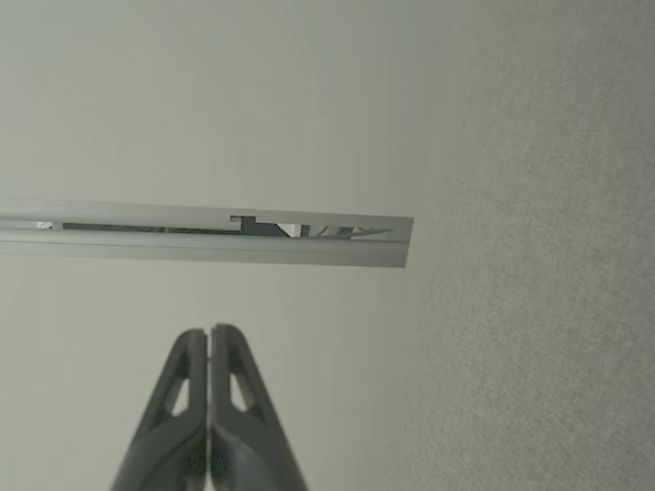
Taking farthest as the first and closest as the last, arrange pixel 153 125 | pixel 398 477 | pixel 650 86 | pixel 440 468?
pixel 153 125, pixel 398 477, pixel 440 468, pixel 650 86

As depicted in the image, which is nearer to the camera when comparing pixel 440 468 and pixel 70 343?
pixel 440 468

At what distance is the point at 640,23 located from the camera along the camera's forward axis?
0.233 metres

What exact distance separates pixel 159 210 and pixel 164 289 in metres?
0.110

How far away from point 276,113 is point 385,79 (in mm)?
138

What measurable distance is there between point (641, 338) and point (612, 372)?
0.058 feet

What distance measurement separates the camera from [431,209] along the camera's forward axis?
451 mm

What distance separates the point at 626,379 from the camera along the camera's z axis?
213mm

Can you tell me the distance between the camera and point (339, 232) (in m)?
0.754

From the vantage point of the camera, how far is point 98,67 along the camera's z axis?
0.645m

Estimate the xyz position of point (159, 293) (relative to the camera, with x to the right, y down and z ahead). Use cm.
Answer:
(-23.0, 6.4, 72.0)

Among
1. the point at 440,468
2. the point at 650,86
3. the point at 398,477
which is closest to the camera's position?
the point at 650,86

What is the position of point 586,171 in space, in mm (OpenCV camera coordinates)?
(102, -29, 250)

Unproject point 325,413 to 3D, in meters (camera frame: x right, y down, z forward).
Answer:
(-0.003, 0.246, 0.799)

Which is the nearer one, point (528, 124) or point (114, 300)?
point (528, 124)

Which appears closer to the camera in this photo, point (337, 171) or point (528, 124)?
point (528, 124)

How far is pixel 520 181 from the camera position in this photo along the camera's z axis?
0.302 m

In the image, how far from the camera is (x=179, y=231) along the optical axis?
709 millimetres

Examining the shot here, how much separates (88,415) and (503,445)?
2.129 ft

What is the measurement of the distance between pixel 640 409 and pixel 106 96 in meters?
0.637

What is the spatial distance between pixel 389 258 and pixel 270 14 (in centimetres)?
34.4

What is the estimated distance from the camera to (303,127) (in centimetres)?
71.1

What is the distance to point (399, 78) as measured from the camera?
0.720 meters
